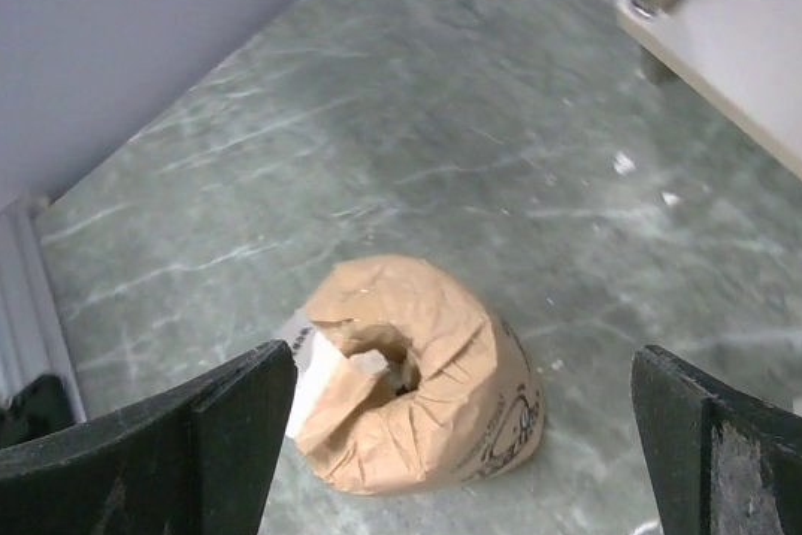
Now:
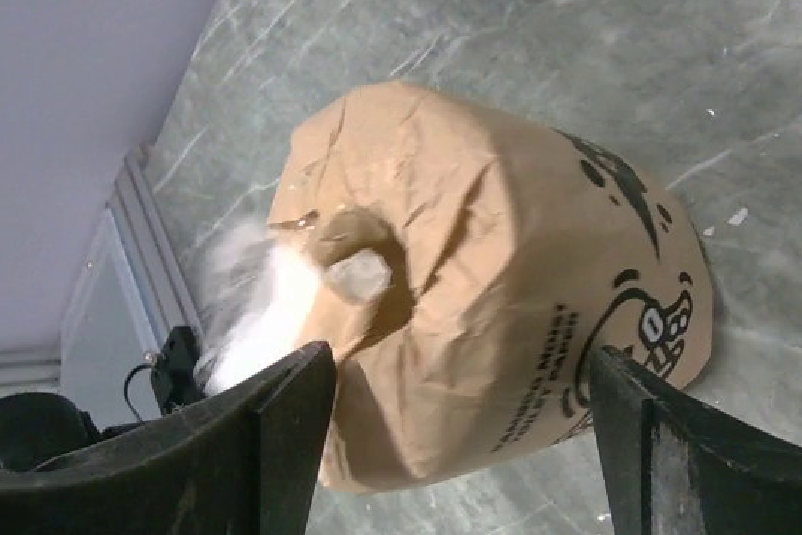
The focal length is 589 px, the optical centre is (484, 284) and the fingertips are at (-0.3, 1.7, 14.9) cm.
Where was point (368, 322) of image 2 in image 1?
[368, 392]
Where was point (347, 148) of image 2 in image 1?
[385, 289]
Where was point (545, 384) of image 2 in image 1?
[486, 438]
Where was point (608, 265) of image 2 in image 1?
[517, 379]
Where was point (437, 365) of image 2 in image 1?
[449, 417]
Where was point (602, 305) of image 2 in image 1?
[512, 400]
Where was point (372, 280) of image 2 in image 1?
[384, 369]
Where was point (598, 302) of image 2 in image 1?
[511, 398]
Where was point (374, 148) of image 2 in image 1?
[409, 295]
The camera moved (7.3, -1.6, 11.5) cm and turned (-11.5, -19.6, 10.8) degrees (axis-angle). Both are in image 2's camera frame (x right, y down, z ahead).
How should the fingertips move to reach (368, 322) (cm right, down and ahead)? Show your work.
Match in image 1: (368, 392)
Lens distortion: small
Without the rotation = (368, 392) rotated by (11.5, 19.6, -10.8) degrees = (582, 272)
Shift in x = 582 - 368 = 214 px
Pixels from centre = 582 - 484 = 98 px
Depth = (focal length * move right - pixels from centre * move ahead) / shift = (589 * 7.3 - 98 * 11.5) / 214 = (4299.7 - 1127) / 214 = 3172.7 / 214 = 14.8 cm
Right of the camera = (x - centre x) * depth / focal length = (368 - 484) * 14.8 / 589 = -2.9 cm
Down from the camera = (y - centre y) * depth / focal length = (322 - 284) * 14.8 / 589 = 1.0 cm
Offset = (right, down, depth) - fingertips = (-2.9, 1.0, 14.8) - (-0.3, 1.7, 14.9) = (-2.6, -0.7, -0.1) cm
If I closed now, would that point be between the fingertips? maybe
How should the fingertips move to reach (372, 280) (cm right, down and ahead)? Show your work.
Match in image 1: (384, 369)
Lens distortion: small
Without the rotation = (384, 369) rotated by (11.5, 19.6, -10.8) degrees = (593, 248)
Shift in x = 593 - 372 = 221 px
Pixels from centre = 593 - 484 = 109 px
Depth = (focal length * move right - pixels from centre * move ahead) / shift = (589 * 7.3 - 109 * 11.5) / 221 = (4299.7 - 1253.5) / 221 = 3046.2 / 221 = 13.8 cm
Right of the camera = (x - centre x) * depth / focal length = (372 - 484) * 13.8 / 589 = -2.6 cm
Down from the camera = (y - centre y) * depth / focal length = (280 - 284) * 13.8 / 589 = -0.1 cm
Offset = (right, down, depth) - fingertips = (-2.6, -0.1, 13.8) - (-0.3, 1.7, 14.9) = (-2.3, -1.8, -1.1) cm
If I closed now, would that point be between the fingertips? no
